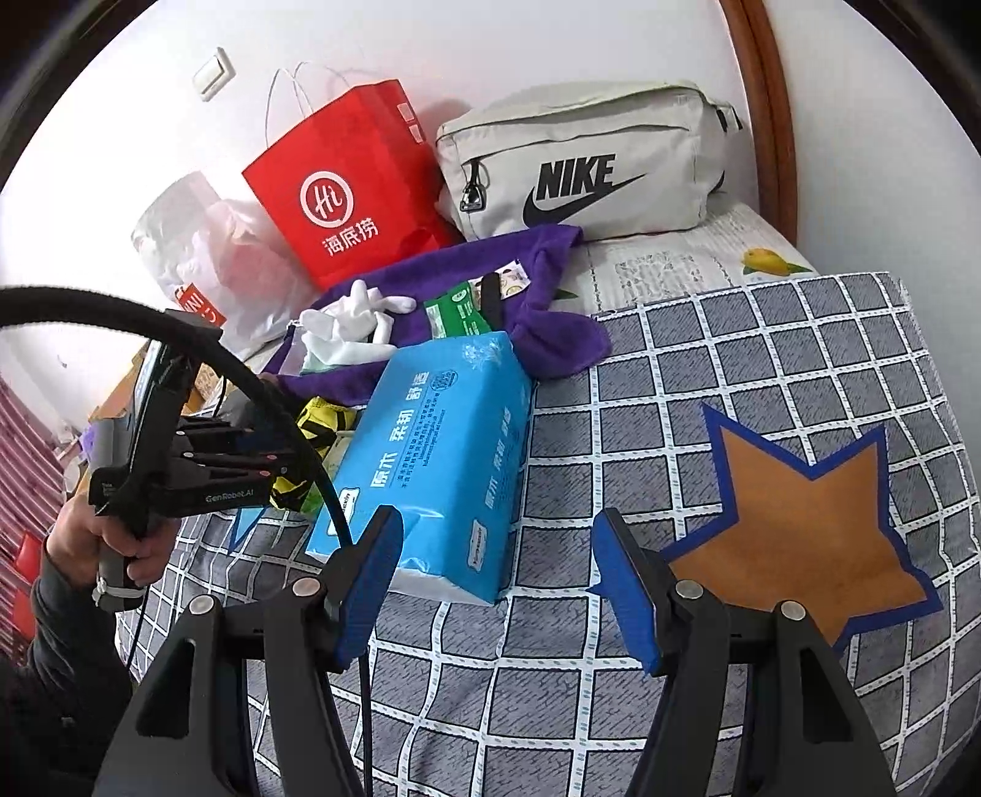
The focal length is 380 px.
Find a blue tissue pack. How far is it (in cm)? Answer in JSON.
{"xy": [437, 446], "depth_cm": 18.1}
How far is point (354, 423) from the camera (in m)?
0.316
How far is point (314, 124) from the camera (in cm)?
31.5
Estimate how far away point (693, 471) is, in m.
0.185
